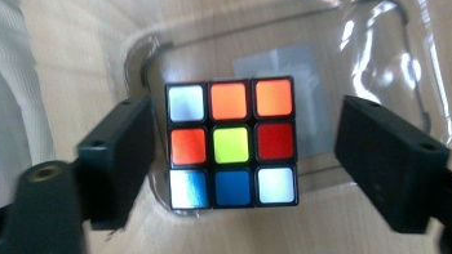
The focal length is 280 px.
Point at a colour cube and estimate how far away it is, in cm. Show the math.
Pixel: (230, 116)
Edge pixels: (169, 146), (295, 140)
Size in pixels = sqrt((295 - 169)^2 + (146 - 140)^2) = 126 px
True size ≈ 5.4 cm
Distance from the camera = focal length * true size / size in pixels = 280 * 5.4 / 126 = 12.0 cm
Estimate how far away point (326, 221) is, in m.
0.183
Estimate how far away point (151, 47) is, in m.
0.180
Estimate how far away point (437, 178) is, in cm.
6.6
